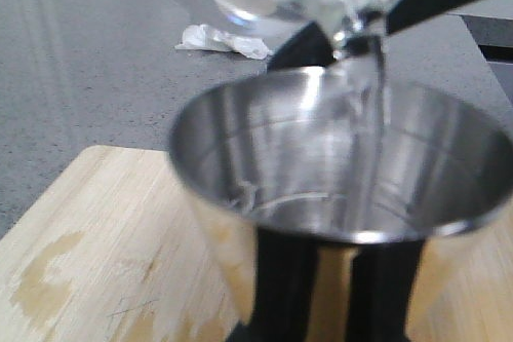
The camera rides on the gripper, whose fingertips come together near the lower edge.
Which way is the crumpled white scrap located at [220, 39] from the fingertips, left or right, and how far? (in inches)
That's 3.5 in left.
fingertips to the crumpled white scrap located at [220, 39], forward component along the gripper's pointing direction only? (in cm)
Still 41.6 cm.
